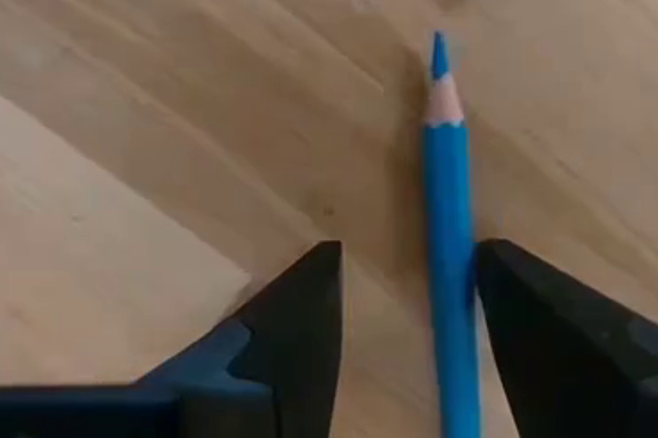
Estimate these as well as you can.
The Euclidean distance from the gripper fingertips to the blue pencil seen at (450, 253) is 1 centimetre.
